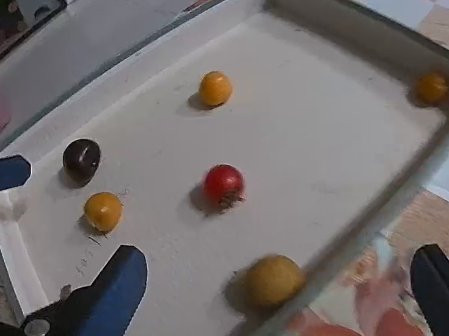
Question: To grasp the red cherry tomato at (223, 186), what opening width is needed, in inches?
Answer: 0.9 in

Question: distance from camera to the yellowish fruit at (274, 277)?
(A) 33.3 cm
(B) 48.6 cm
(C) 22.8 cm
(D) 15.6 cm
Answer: D

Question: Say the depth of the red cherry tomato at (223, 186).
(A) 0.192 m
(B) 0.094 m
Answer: A

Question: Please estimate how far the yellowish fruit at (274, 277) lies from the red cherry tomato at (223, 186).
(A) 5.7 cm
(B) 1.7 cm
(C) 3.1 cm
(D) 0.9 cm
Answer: A

